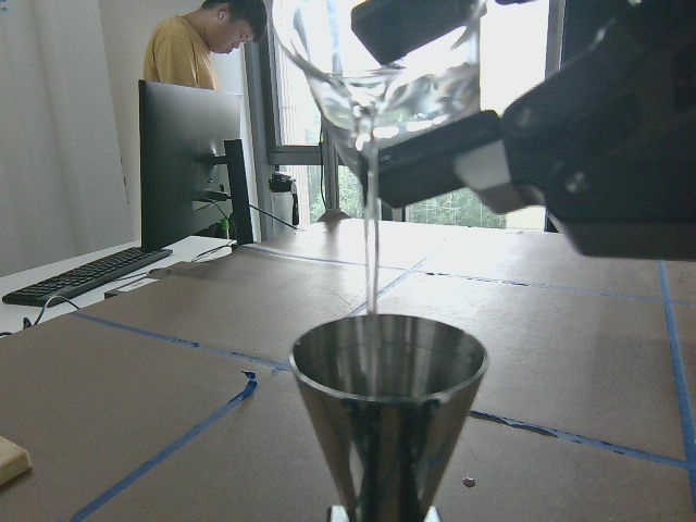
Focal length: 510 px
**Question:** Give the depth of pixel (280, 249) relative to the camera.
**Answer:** Roughly 1.107 m from the viewpoint.

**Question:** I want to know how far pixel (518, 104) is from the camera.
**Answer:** It's roughly 0.123 m from the lens.

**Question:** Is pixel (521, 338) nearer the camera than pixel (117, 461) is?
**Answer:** No.

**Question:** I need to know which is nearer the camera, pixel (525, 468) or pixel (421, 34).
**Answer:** The closer one is pixel (421, 34).

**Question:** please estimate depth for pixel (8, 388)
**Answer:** Its depth is about 0.554 m.

